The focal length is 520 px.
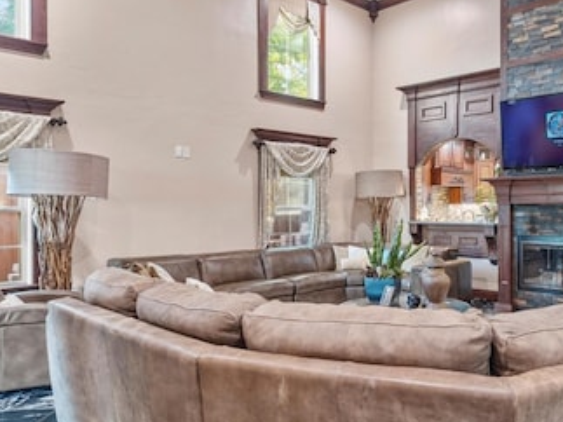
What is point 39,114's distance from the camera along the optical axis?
16.5 feet

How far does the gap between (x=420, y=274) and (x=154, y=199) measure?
3324 millimetres

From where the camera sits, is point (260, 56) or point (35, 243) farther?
point (260, 56)

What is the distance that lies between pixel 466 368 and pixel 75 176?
341 centimetres

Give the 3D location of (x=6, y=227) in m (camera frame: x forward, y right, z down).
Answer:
(5.07, -2.27, 0.15)

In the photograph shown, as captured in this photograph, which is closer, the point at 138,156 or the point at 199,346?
the point at 199,346

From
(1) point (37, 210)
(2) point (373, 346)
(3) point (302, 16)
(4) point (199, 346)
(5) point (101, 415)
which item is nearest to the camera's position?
(2) point (373, 346)

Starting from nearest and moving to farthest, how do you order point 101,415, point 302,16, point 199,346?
1. point 199,346
2. point 101,415
3. point 302,16

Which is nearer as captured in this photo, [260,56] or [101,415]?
[101,415]

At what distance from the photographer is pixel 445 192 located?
24.5 feet

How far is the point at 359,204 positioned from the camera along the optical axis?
7467mm

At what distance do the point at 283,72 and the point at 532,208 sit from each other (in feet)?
11.6

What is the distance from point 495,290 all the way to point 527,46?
2890 mm

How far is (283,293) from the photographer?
5194mm

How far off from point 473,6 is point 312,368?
21.0ft

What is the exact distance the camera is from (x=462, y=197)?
318 inches

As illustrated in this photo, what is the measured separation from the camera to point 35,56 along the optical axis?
508cm

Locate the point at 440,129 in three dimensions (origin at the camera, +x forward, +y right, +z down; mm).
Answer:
(6778, 2152, -1095)

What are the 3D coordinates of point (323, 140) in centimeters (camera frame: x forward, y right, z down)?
(701, 60, -94)

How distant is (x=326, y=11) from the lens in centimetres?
720

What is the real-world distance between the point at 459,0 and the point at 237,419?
6581mm

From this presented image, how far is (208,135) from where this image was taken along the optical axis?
20.1 feet

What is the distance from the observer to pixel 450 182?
7.77m
